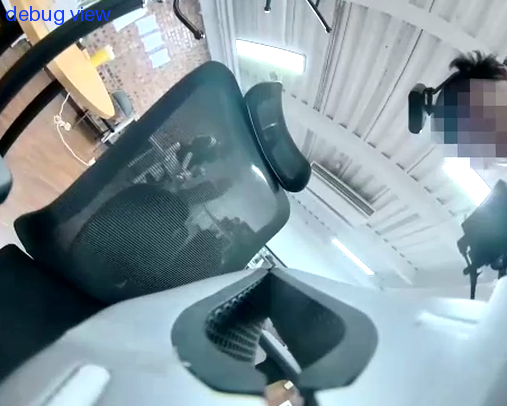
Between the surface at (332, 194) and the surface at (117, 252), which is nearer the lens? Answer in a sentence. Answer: Depth-wise, of the surface at (117, 252) and the surface at (332, 194), the nearer is the surface at (117, 252).
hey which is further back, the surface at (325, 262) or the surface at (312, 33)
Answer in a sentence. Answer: Depth comparison of the surface at (325, 262) and the surface at (312, 33): the farther is the surface at (325, 262).
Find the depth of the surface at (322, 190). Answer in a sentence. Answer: The surface at (322, 190) appears at a camera distance of 3.00 metres.
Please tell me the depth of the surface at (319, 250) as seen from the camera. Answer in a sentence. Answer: From the lens, the surface at (319, 250) is about 3.96 metres away.
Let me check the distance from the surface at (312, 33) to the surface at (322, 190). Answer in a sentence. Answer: Measured point to point, the surface at (312, 33) and the surface at (322, 190) are 2.52 metres apart.
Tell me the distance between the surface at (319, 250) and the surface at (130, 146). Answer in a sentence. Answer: The distance from the surface at (319, 250) to the surface at (130, 146) is 4.33 metres.
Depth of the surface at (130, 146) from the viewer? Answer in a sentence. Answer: The surface at (130, 146) has a depth from the camera of 0.23 metres.
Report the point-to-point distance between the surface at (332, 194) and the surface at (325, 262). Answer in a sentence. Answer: The actual distance between the surface at (332, 194) and the surface at (325, 262) is close to 1.94 metres.
